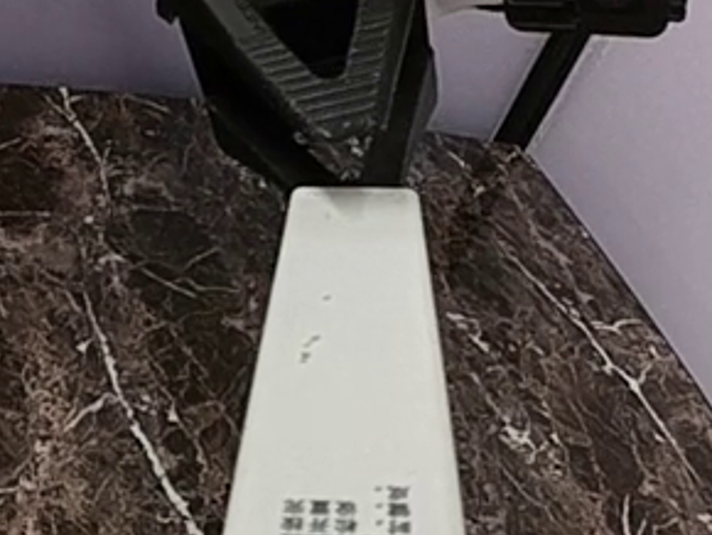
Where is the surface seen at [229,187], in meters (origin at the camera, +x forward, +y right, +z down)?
(0.671, -0.101, -0.065)

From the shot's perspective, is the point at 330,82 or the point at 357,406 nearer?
the point at 357,406

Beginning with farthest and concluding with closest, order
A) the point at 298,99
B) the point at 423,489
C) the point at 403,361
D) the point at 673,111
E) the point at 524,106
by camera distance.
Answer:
the point at 524,106, the point at 673,111, the point at 298,99, the point at 403,361, the point at 423,489

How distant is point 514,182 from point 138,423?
533 mm

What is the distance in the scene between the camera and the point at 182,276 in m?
0.57

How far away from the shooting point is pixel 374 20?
0.18 metres

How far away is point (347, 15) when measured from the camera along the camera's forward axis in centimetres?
21.1

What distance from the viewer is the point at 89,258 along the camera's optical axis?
547 mm

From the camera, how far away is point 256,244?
624mm

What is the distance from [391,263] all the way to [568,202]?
81.7 cm

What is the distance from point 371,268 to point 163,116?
1.998 ft

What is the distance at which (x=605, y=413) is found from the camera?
633 millimetres

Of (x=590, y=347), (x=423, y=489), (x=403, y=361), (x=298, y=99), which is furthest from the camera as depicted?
(x=590, y=347)

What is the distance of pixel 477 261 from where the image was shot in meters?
0.73

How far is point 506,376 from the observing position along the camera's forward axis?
2.032 ft

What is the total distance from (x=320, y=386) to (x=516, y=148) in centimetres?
85.8

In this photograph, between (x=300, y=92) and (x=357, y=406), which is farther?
(x=300, y=92)

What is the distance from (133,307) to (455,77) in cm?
52.5

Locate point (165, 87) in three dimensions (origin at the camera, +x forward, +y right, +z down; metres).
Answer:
(0.776, -0.179, -0.174)

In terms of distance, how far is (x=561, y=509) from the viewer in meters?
0.54

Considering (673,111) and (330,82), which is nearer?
(330,82)

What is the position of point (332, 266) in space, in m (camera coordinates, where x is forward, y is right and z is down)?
(0.150, -0.004, 0.000)

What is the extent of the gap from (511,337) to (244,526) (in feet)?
1.92
